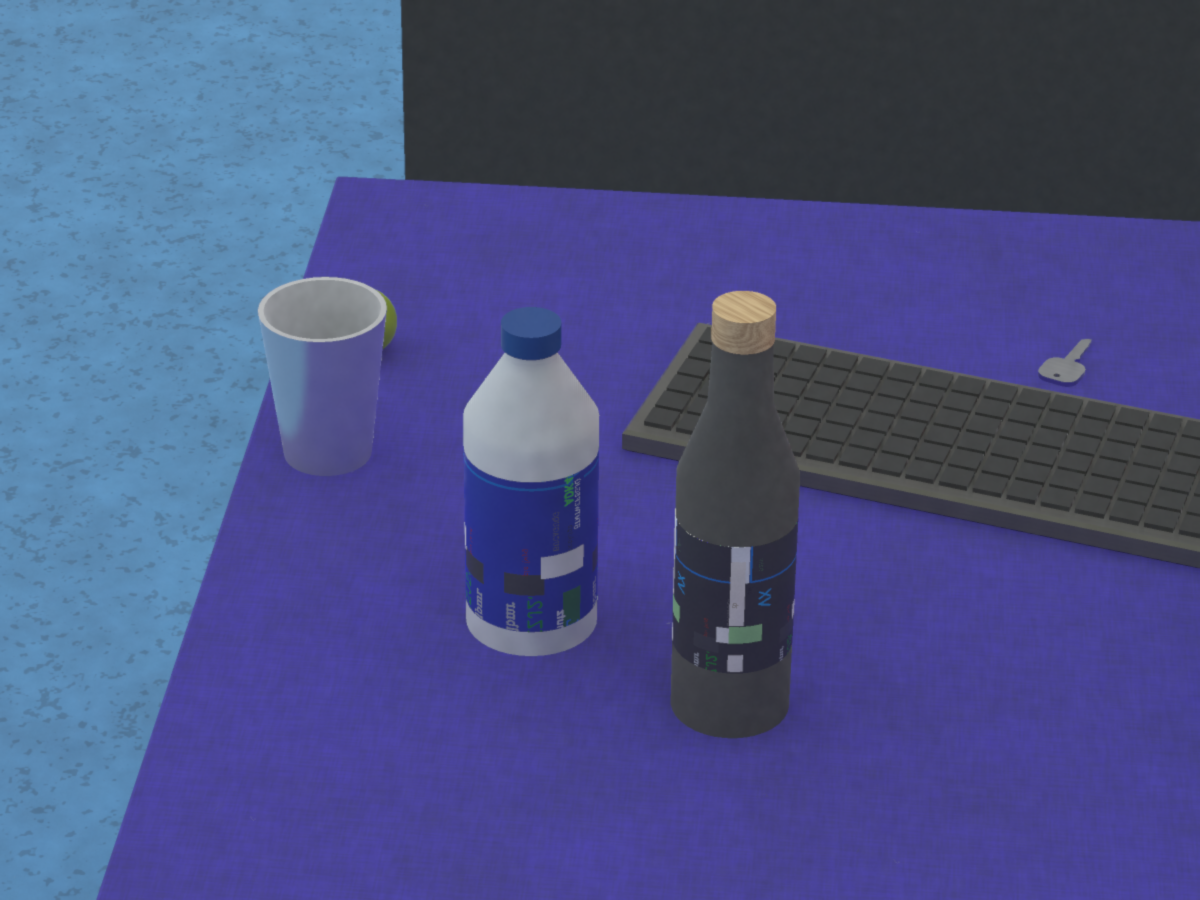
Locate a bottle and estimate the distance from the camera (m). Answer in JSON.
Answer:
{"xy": [735, 537], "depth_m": 1.665}

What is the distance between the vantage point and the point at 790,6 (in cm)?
252.1

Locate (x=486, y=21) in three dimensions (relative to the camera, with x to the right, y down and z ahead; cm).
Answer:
(-8.3, -31.4, 255.0)

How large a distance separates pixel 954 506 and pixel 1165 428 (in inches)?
5.57

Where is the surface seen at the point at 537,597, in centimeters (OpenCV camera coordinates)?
(-3.2, 7.5, 176.8)

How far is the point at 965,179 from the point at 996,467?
707 millimetres

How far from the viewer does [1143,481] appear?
1.900 m

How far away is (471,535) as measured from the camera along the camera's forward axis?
5.803ft

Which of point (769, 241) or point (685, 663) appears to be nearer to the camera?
point (685, 663)

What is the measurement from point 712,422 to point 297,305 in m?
0.359

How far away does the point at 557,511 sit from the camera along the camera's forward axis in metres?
1.742

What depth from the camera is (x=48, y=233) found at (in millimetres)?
3469

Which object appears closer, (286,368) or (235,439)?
(286,368)

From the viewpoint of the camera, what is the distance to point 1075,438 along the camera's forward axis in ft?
6.352

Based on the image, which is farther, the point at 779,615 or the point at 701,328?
the point at 701,328

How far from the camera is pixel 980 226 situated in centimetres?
217.6

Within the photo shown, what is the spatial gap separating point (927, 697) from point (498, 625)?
0.222 metres

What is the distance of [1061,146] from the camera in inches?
100.82
